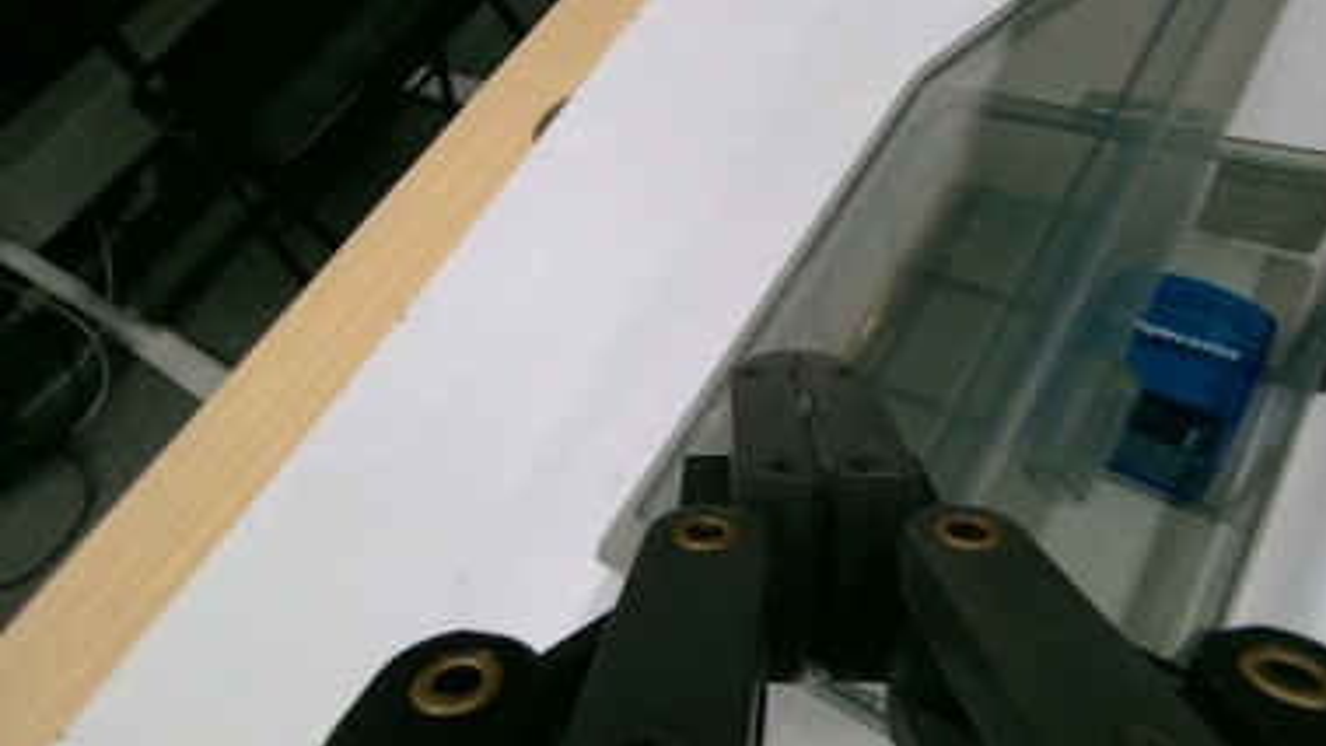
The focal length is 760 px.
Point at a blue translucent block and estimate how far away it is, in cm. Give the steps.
Pixel: (1198, 355)
Edge pixels: (1145, 480), (1224, 289)
Span in the image = sqrt((1224 - 1145)^2 + (480 - 289)^2) = 207 px
Real span: about 6.0 cm
Distance from the camera = focal length * real span / span in the image = 760 * 6.0 / 207 = 22.0 cm
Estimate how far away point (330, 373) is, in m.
0.36
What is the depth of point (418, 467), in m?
0.29
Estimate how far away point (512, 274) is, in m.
0.33
